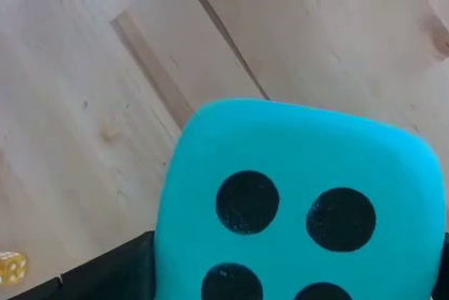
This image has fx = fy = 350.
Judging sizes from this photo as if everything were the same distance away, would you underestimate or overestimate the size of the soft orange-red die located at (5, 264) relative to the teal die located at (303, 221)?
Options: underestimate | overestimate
underestimate
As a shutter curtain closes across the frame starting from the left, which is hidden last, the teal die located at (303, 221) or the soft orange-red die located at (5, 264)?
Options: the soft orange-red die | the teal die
the teal die
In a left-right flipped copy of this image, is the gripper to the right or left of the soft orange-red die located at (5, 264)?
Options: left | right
left
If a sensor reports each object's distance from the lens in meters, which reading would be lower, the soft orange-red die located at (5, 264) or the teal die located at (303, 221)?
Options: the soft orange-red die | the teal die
the teal die
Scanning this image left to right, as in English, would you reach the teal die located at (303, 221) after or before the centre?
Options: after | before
after
